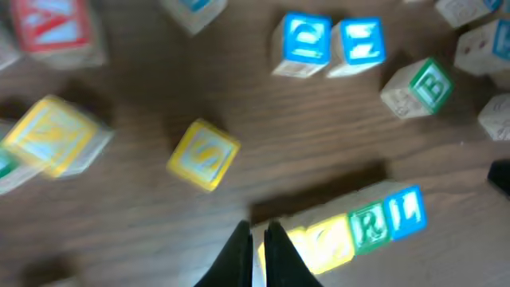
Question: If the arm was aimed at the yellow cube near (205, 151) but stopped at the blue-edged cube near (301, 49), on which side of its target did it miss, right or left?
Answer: right

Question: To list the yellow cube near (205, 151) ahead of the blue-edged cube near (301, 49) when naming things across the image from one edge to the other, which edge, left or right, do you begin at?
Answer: left

